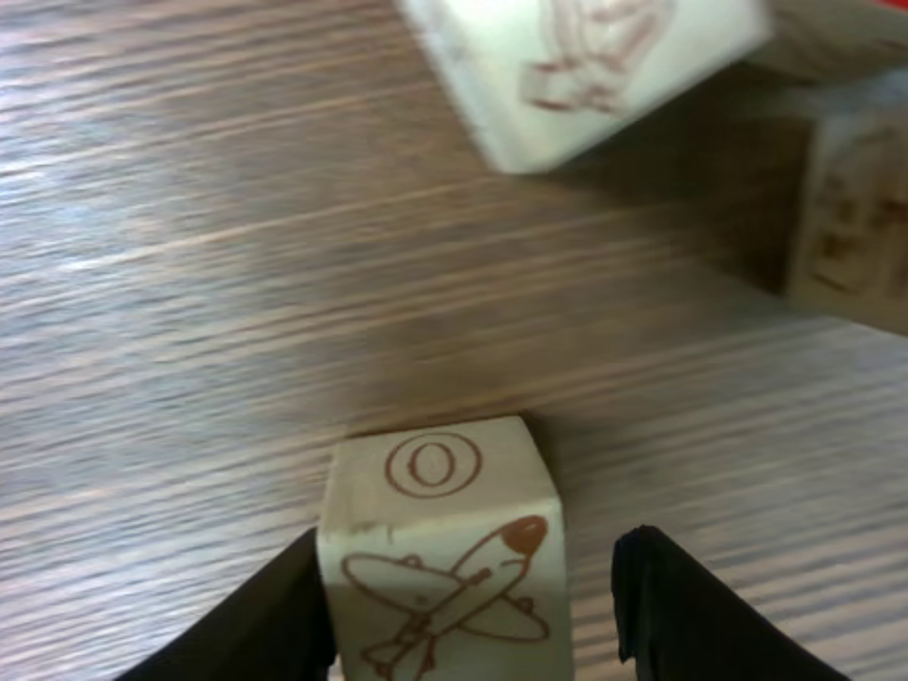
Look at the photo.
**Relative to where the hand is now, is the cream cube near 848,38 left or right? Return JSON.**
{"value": "right"}

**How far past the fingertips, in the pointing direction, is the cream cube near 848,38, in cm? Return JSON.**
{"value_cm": 1.3}

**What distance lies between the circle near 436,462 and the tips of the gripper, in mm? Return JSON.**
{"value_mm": 18}

